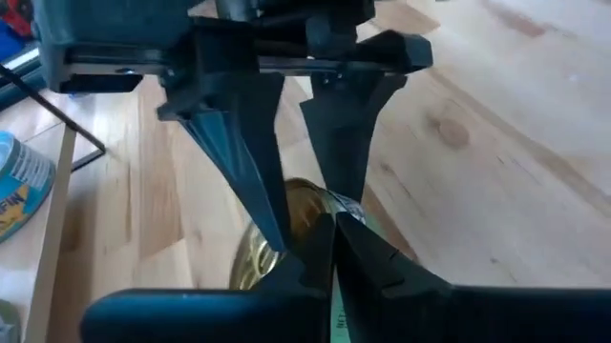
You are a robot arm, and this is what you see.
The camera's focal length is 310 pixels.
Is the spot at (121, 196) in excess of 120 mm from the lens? Yes
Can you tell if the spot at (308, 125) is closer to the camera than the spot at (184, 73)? No
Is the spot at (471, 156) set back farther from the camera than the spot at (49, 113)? No
